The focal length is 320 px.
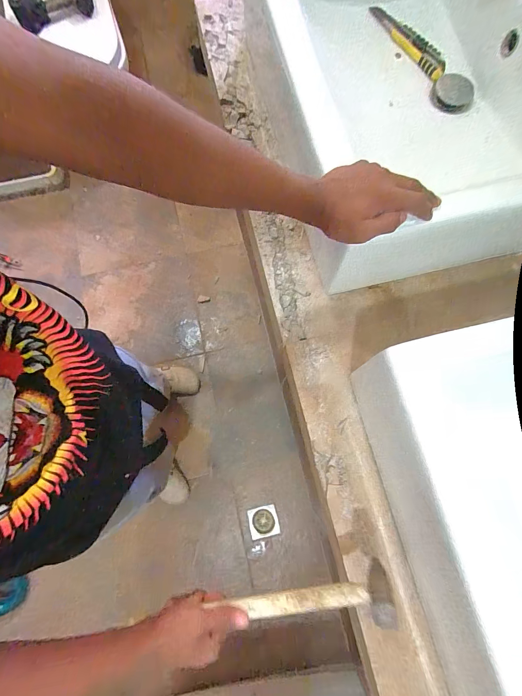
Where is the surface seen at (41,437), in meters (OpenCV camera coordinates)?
(-0.206, 0.084, 0.297)

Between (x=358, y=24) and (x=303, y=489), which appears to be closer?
(x=358, y=24)

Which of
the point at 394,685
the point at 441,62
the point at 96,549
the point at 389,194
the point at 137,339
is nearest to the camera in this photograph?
the point at 389,194

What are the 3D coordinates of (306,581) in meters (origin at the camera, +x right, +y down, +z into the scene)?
(0.157, 0.804, 1.090)

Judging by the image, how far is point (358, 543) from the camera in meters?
0.422

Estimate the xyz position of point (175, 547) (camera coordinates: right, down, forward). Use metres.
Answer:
(-0.307, 0.715, 1.134)

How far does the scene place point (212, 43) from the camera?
25.37 inches

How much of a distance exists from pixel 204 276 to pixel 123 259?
0.398 m

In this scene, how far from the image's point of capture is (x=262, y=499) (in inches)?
47.32

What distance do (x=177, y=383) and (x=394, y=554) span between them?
999mm

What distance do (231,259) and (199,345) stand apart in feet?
1.343

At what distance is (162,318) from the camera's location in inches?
53.48

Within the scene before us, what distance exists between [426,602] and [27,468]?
1.578 ft

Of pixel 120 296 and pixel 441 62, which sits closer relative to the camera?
pixel 441 62

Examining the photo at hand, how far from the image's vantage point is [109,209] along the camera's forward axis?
58.58 inches

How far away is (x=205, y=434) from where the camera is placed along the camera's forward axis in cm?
123.6

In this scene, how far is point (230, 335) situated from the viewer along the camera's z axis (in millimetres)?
1335

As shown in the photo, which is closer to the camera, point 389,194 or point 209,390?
point 389,194

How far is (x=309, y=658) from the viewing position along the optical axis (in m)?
1.050

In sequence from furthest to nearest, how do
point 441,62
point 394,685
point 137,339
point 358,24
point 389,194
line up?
point 137,339 > point 358,24 > point 441,62 > point 394,685 > point 389,194

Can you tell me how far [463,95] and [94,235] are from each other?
145.4 cm

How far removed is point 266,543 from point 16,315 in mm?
1191

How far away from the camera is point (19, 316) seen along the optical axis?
26.6cm
